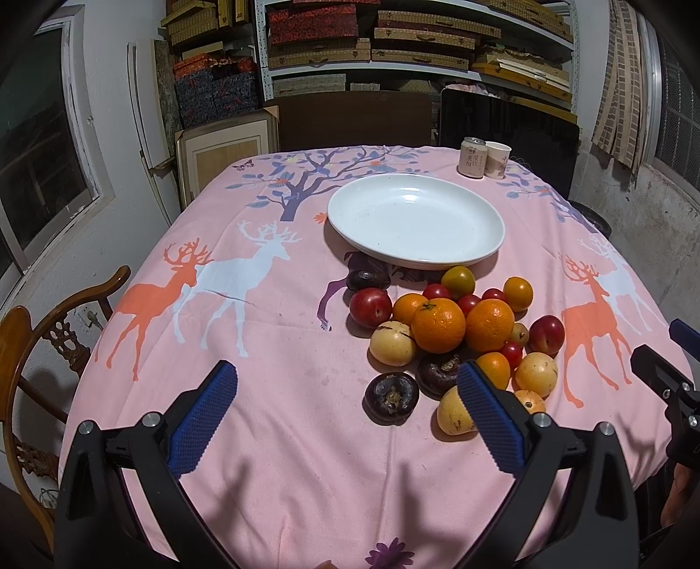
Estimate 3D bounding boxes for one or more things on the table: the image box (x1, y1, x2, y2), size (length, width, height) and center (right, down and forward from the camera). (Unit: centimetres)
- pale yellow fruit: [369, 321, 418, 367], [3.8, 3.1, 2.7], [3.7, 5.3, 22.2] cm

